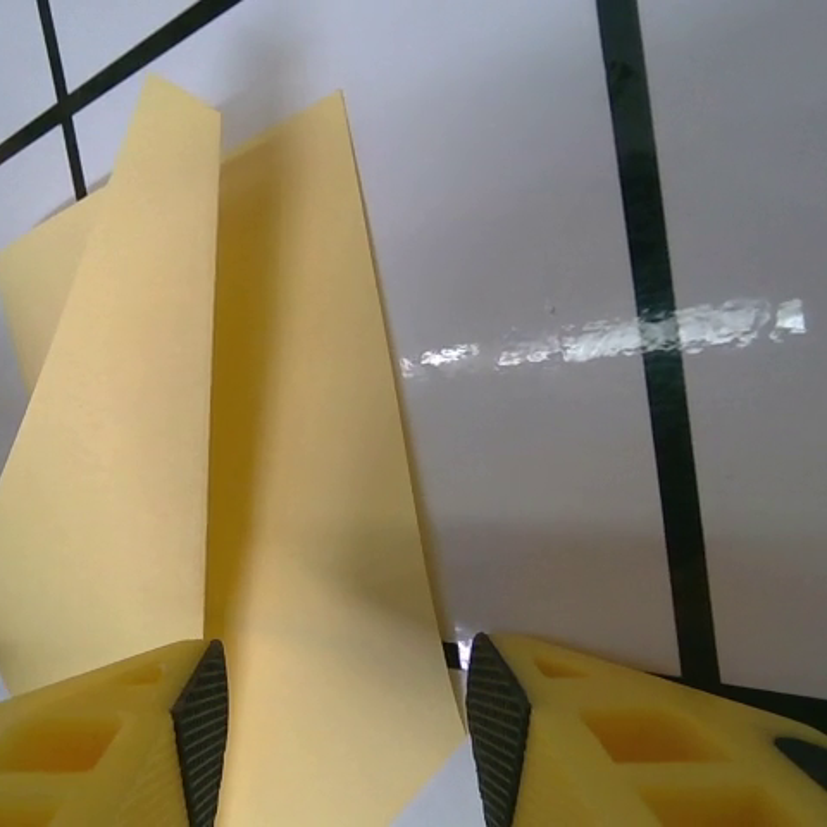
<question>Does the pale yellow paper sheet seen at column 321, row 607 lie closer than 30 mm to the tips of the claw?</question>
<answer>yes</answer>
